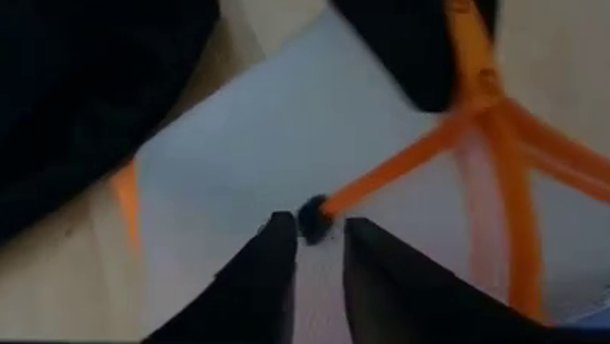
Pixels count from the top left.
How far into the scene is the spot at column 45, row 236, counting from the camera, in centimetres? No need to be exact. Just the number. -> 28
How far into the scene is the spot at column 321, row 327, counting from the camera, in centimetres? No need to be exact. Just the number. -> 25
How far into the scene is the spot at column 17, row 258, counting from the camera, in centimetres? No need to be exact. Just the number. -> 28
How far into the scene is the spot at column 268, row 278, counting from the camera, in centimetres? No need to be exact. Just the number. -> 7
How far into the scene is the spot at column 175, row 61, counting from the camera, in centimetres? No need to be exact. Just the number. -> 29
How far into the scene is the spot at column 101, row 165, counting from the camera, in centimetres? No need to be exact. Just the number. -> 28
